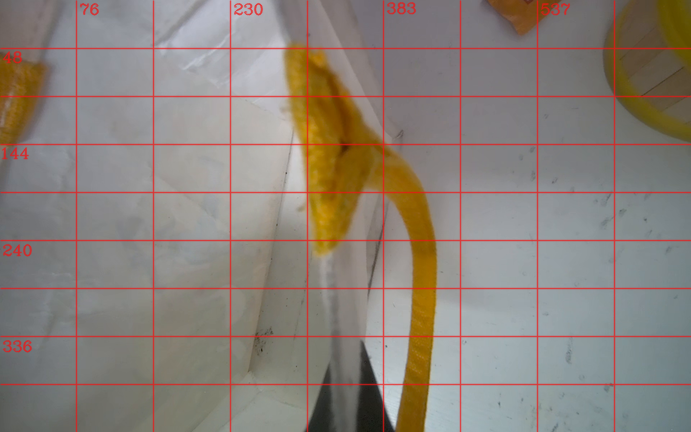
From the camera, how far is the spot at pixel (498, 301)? 23.3 cm
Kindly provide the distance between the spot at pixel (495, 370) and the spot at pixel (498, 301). 5.9 cm
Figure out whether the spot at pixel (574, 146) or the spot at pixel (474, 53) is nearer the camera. the spot at pixel (574, 146)
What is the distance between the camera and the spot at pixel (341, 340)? 7.8 cm
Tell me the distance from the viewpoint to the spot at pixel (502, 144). 25.0 cm
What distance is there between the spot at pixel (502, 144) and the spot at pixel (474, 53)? 10.5 cm
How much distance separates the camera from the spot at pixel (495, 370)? 22.6 cm
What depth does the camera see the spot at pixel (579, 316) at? 21.4 cm
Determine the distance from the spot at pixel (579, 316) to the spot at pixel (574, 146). 14.6 cm
